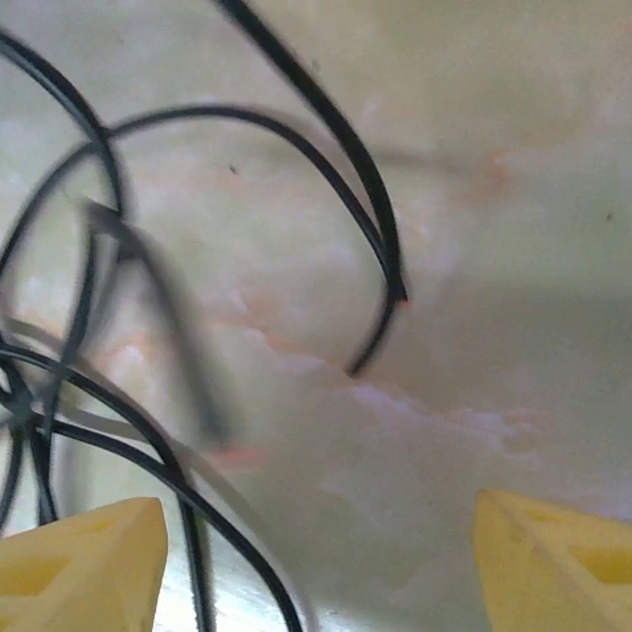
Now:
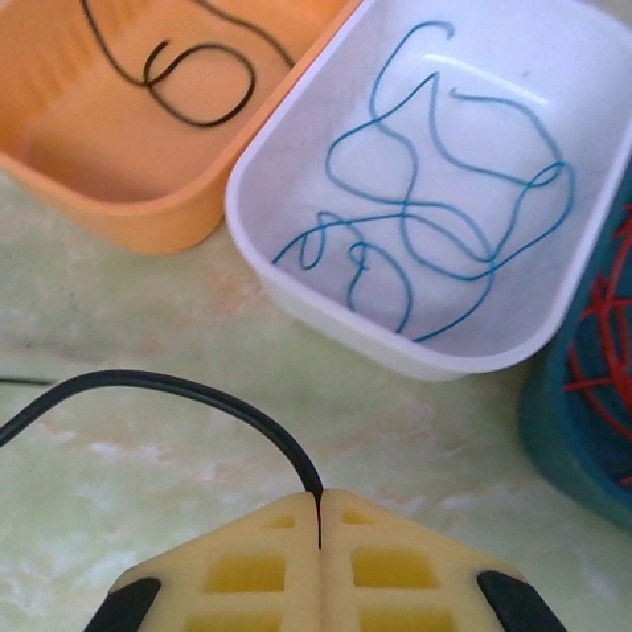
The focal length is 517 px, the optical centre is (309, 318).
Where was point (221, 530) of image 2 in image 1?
on the gripper
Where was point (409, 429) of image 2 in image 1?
out of view
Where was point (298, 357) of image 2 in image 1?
out of view
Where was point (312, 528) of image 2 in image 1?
on the gripper
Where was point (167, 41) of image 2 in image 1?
out of view
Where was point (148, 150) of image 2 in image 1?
out of view
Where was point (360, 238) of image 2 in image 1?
out of view
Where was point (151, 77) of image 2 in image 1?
out of view
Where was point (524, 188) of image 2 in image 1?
out of view
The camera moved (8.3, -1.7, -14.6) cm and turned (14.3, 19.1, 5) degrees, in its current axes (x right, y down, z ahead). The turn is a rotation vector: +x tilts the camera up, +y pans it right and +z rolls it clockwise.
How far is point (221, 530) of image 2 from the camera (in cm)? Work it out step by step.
Match in image 1: it moves with the camera, so can't triangulate
Depth by eye ≈ 7.6 cm
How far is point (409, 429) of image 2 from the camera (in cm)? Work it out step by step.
Match in image 1: out of view, so can't triangulate
Depth by eye ≈ 26.6 cm
